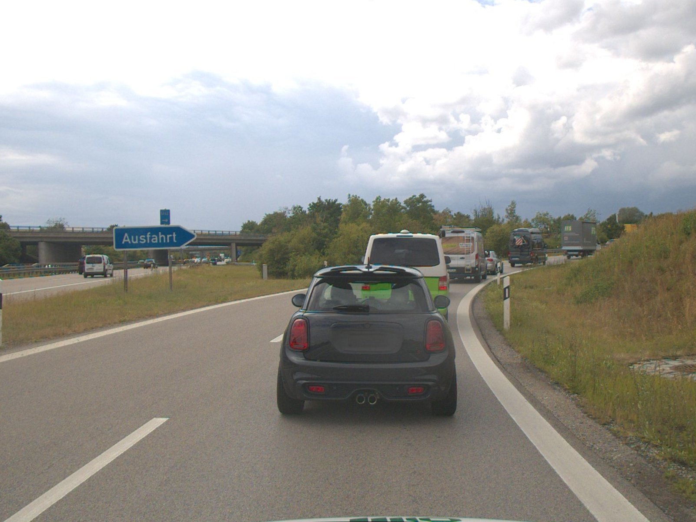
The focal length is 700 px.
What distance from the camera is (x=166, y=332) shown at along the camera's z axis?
45.9ft

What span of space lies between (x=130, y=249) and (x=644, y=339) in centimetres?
2326

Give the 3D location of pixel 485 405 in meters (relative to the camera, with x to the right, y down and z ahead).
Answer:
(1.43, 1.43, 7.25)

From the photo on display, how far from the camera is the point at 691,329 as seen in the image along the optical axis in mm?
12159

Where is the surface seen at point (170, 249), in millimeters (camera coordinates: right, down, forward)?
(-7632, -501, 30511)

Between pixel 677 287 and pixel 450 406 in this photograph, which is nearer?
pixel 450 406

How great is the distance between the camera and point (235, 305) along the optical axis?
68.2ft

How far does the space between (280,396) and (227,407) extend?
759 millimetres

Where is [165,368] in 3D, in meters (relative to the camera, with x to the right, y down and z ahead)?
(-2.48, 1.39, 9.65)

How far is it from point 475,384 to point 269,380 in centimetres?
252

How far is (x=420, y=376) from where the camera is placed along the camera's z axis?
20.7ft

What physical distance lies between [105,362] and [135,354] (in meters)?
0.81

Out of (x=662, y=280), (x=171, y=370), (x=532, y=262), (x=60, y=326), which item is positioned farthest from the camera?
(x=532, y=262)

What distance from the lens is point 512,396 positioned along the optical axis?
25.2ft

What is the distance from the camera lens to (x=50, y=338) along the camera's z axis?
12.7 metres

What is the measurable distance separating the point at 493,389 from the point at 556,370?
5.62ft

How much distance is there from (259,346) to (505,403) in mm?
5614

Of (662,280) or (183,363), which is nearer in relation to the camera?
(183,363)

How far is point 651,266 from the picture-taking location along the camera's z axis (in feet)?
68.3

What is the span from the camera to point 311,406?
6414 millimetres

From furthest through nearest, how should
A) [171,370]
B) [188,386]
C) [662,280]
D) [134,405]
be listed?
[662,280], [171,370], [188,386], [134,405]

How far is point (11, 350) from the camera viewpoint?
36.9 feet

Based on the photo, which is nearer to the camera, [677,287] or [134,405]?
[134,405]
